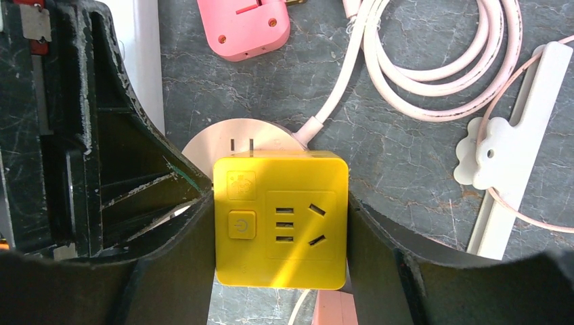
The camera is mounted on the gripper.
Suppose a sound pulse were emitted from the camera. Which would it hit sooner, the yellow plug at (279, 189) or the pink adapter at (246, 24)?
The yellow plug.
Suppose a depth-based mist overlay is applied to the picture. Which of the yellow plug at (279, 189) or the pink adapter at (246, 24) would be hidden less by the mist?
The yellow plug.
Using top-left origin pixel coordinates, which of the pink adapter at (246, 24) or the yellow plug at (279, 189) has the minimum vertical coordinate?
The pink adapter.
